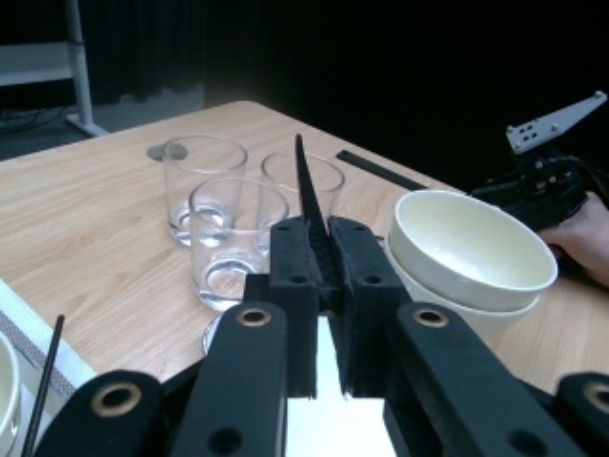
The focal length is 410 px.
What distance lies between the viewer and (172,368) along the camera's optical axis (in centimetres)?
27.4

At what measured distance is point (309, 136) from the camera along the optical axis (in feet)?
2.093

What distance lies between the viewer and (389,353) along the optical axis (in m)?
0.081

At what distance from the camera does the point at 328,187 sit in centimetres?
38.3

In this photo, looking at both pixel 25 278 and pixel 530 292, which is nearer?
pixel 530 292

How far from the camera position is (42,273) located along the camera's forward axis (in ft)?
1.038

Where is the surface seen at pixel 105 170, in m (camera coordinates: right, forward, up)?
(-0.226, 0.454, 0.066)

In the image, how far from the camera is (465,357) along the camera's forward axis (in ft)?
0.208

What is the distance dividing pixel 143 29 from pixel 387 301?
2346mm

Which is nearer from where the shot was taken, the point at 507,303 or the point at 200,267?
the point at 507,303

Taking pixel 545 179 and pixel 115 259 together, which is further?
pixel 545 179

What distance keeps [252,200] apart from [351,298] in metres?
0.272

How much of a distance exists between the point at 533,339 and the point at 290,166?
0.857 ft

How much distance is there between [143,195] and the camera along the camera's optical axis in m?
0.430

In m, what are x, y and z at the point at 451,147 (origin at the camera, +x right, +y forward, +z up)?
(0.324, 0.937, 0.179)

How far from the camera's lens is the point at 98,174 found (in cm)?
44.4

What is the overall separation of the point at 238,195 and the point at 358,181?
0.809 feet
